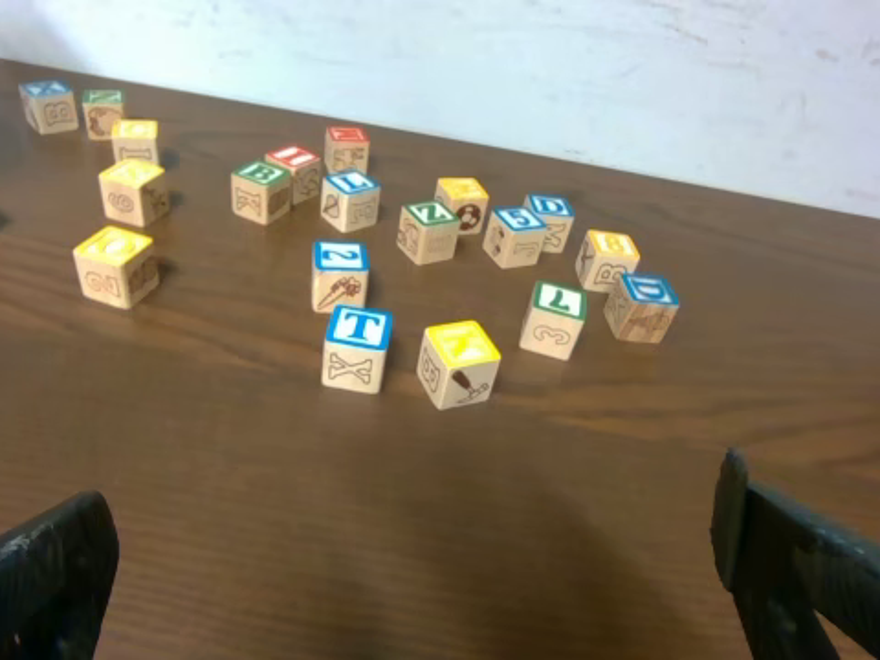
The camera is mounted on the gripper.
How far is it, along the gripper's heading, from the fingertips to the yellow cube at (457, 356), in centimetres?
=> Around 18.1 centimetres forward.
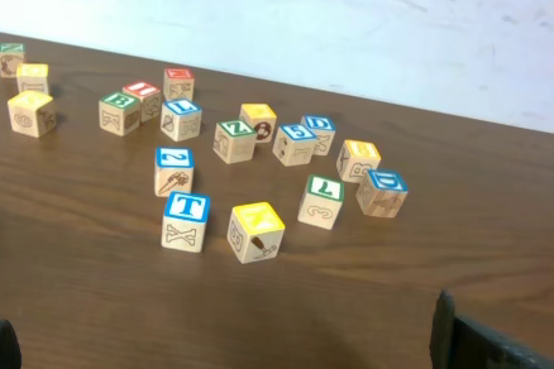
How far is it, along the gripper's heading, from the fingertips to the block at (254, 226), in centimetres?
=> Around 18.1 centimetres forward.
